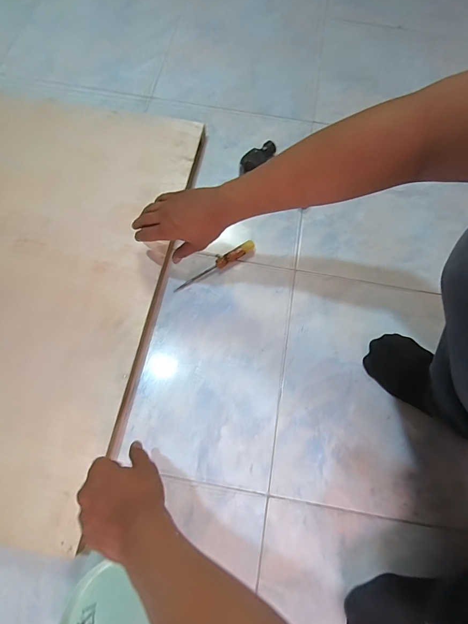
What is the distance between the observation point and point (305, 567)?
487mm

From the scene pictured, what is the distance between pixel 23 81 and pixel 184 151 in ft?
1.586

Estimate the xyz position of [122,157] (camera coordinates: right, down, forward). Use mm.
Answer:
(-227, -316, 652)

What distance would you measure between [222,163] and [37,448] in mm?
630

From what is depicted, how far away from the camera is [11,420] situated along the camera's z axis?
490 mm

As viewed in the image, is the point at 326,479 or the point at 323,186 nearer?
the point at 323,186

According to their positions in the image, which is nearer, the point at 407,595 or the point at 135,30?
the point at 407,595

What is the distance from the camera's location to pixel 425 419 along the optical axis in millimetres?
558

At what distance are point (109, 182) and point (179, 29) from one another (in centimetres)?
55.3

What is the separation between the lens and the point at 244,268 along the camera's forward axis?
0.626m

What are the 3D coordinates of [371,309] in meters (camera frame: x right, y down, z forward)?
(0.262, -0.005, 0.614)

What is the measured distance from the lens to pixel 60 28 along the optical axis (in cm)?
84.3

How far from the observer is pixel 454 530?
51.0 centimetres

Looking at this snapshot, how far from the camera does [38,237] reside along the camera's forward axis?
0.593 meters

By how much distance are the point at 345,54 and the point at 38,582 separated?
4.129ft

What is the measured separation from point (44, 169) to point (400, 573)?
912 millimetres

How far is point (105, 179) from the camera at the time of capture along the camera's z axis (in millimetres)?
635

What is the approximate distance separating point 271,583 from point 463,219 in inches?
29.74

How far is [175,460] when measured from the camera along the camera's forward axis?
525mm

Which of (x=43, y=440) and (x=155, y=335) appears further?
(x=155, y=335)

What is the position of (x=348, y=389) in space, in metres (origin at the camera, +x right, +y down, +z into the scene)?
(0.199, 0.134, 0.565)

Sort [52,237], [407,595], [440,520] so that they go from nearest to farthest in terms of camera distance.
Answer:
[407,595]
[440,520]
[52,237]

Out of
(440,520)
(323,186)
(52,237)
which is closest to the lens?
(323,186)
